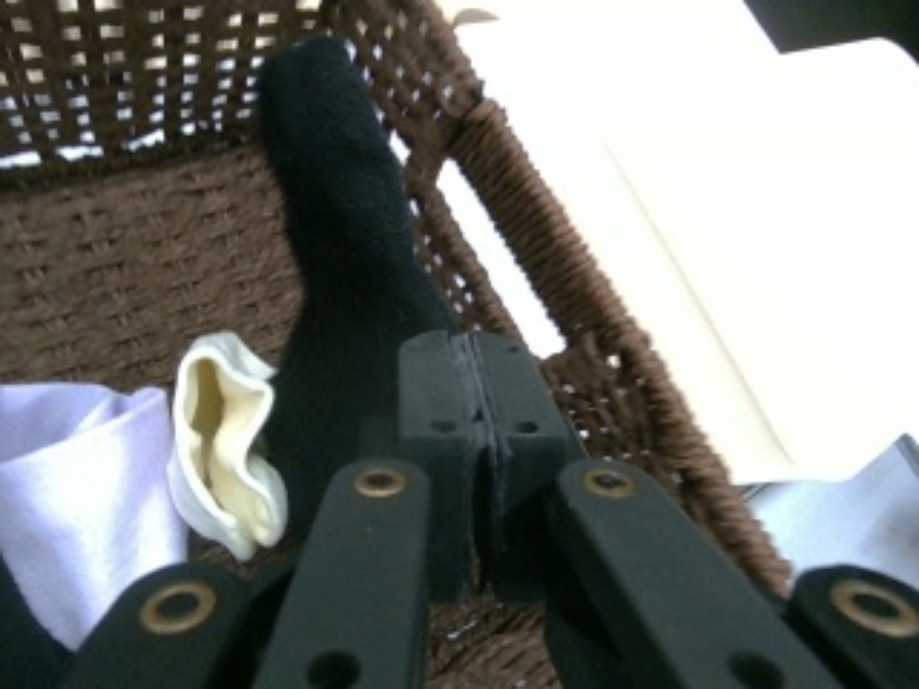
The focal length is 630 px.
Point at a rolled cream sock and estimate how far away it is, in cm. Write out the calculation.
Pixel: (222, 437)
Edges: (213, 335), (233, 555)
Size in pixels = √((233 − 213)² + (555 − 335)²) = 221 px
Real size ≈ 7.0 cm
Distance = focal length × real size ÷ size in pixels = 630 × 7.0 ÷ 221 = 20.0 cm
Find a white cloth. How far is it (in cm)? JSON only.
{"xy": [78, 486], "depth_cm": 18.4}
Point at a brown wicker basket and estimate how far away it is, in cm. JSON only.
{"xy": [593, 388], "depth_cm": 19.8}
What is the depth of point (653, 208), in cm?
26.7
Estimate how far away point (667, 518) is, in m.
0.066
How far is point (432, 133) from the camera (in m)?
0.217
